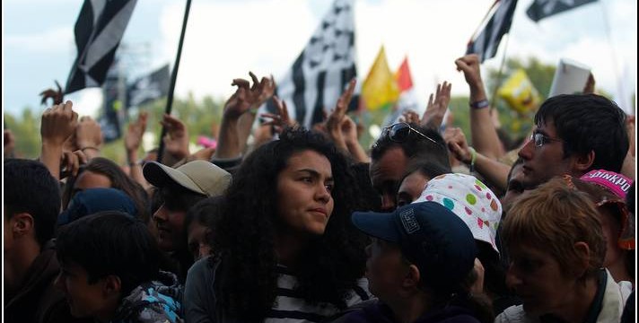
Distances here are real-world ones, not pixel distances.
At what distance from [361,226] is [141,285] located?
105cm

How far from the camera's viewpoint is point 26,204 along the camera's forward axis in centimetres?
483

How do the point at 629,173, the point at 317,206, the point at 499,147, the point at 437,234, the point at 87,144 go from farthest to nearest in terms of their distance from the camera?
the point at 87,144, the point at 499,147, the point at 629,173, the point at 317,206, the point at 437,234

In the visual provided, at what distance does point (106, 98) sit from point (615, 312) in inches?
509

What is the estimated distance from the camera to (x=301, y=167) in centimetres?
405

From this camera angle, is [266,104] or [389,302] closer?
[389,302]

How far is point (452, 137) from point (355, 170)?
0.72 m

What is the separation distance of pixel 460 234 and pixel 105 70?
430 centimetres

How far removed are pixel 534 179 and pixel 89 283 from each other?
181 centimetres

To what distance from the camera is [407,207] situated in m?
3.46

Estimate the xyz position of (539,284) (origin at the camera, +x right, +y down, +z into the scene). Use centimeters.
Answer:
(66, 37, 323)

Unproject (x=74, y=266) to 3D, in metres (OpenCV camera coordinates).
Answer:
(-0.94, 0.40, 4.15)

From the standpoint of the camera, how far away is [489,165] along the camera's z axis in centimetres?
539

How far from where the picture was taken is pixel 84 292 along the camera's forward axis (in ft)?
13.5

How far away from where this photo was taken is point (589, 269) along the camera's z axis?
3.23m

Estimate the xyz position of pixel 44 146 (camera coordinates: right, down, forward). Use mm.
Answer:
(-1425, -77, 5590)

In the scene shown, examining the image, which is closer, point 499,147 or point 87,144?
point 499,147

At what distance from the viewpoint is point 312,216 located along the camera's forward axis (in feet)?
13.0

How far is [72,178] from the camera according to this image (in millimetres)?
6117

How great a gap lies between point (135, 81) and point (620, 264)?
15199 millimetres

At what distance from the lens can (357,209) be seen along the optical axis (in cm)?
423

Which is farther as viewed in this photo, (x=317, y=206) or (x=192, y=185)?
(x=192, y=185)

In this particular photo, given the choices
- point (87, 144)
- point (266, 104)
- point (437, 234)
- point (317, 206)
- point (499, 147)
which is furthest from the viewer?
point (266, 104)
